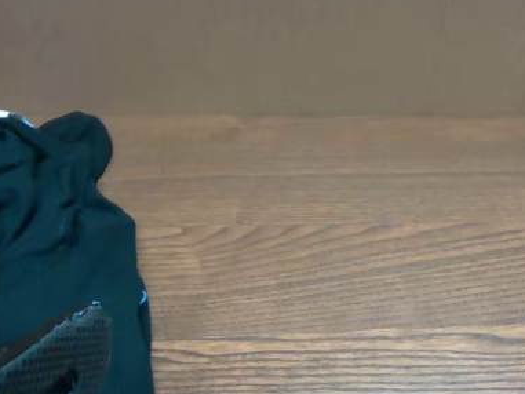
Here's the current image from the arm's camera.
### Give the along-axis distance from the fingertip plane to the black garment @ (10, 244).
18 cm.

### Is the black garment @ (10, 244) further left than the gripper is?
Yes.

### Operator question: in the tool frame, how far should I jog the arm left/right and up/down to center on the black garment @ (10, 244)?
22 cm left, then 11 cm down.

